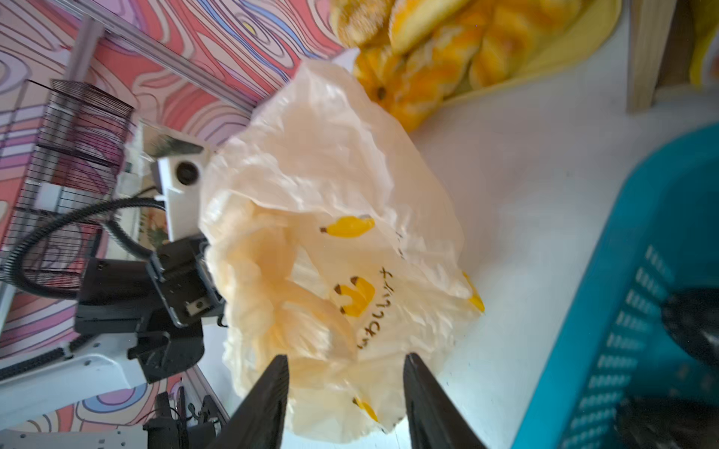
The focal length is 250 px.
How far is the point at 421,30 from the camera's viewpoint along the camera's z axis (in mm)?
283

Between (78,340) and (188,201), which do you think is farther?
(78,340)

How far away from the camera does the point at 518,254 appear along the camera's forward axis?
0.22 metres

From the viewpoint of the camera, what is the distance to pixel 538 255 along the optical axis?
213 millimetres

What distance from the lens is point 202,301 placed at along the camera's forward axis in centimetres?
23.0

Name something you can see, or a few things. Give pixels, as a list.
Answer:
- bag (330, 233)

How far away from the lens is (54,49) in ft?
1.77

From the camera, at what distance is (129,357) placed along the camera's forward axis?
0.899ft

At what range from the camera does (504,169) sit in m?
0.25

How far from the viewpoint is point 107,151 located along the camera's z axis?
0.58m

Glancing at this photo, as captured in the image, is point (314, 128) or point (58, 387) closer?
point (314, 128)

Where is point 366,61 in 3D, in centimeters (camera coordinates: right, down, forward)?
(3.0, -21.6, 35.7)

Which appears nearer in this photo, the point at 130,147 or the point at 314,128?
the point at 314,128

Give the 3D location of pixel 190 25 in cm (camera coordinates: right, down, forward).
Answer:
(-35.3, -42.6, 57.4)

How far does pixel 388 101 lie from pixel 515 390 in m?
0.34

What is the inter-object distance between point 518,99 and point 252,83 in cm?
70.2

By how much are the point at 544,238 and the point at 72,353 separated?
1.549 feet

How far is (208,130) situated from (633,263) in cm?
88.6
